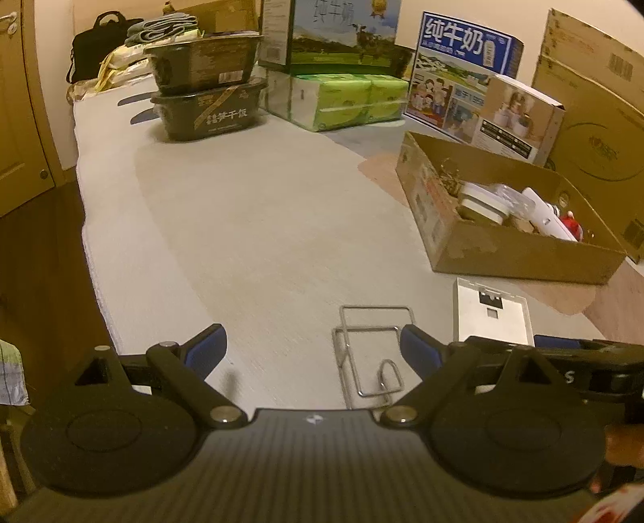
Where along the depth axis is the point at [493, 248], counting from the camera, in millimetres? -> approximately 250 mm
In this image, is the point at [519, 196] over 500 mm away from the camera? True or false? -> false
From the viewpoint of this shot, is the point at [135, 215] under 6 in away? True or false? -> false
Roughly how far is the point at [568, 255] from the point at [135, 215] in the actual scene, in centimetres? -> approximately 49.4 cm
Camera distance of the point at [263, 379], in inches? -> approximately 7.4 in
